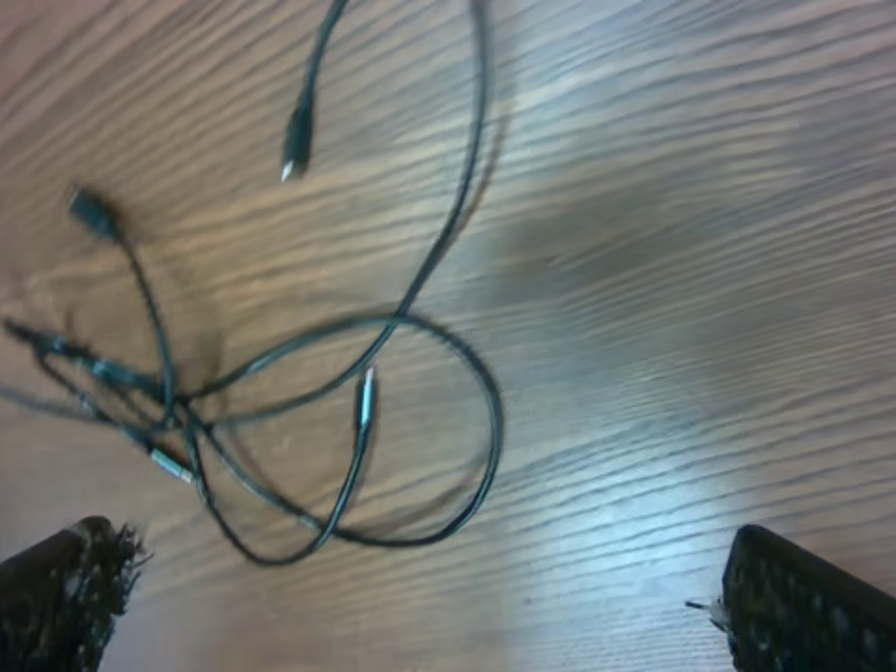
Along the tool axis, the small plug at (90,208) sits beyond the tool tip by 0.243 m.
The small plug at (90,208) is positioned to the gripper's left.
